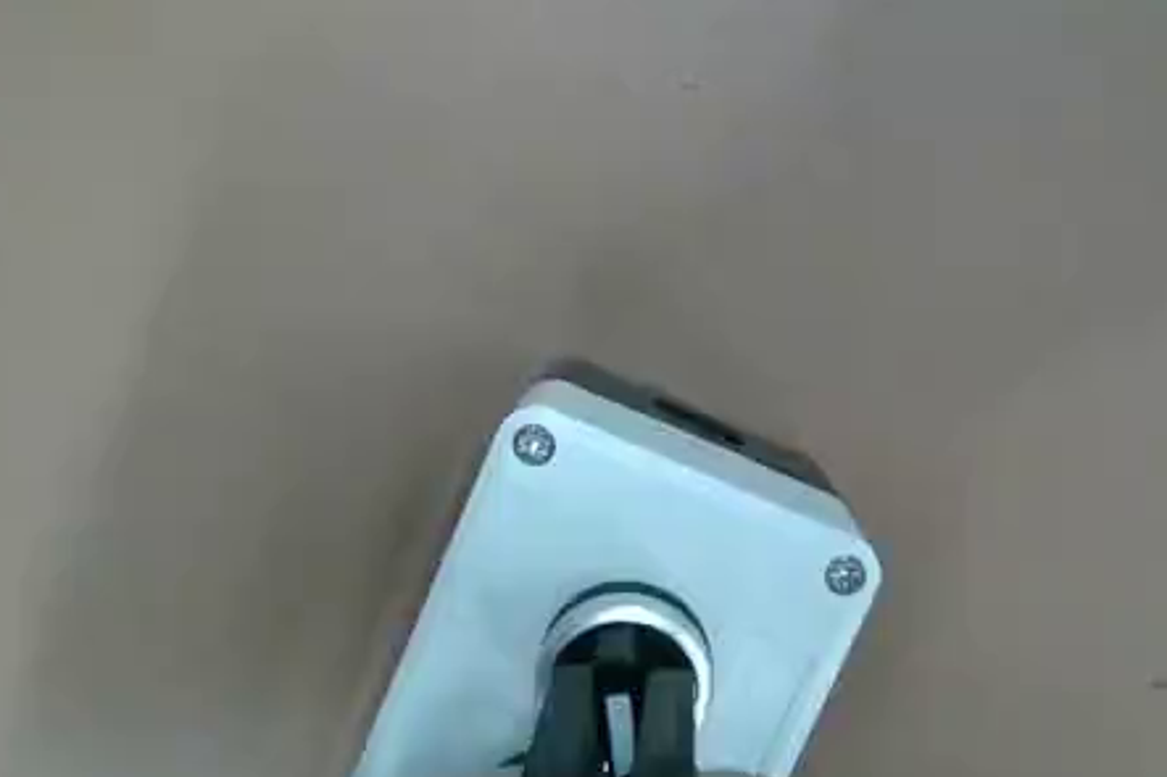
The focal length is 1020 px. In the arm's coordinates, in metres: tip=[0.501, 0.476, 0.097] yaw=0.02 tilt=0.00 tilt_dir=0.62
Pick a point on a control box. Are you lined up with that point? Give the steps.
Control box: pixel (736, 557)
Going straight down, the gripper lands at: (649, 548)
Error right in the image ≈ 0.016 m
Error up in the image ≈ 0.019 m
Image right, in the arm's axes = (cos(yaw), sin(yaw)) = (cos(0.02), sin(0.02)) = (1.000, 0.020)
Image up, in the arm's axes = (-sin(yaw), cos(yaw)) = (-0.020, 1.000)
Move = error right * image right + error up * image up = 0.016 * (1.000, 0.020) + 0.019 * (-0.020, 1.000) = (0.016, 0.019) m
Goal = tip + move = (0.501, 0.476) + (0.016, 0.019) = (0.517, 0.495) m
Distance to move = sqrt(0.016^2 + 0.019^2) = 0.025 m
Lined up (within 0.02 m)? 0.025 >= 0.02, so no
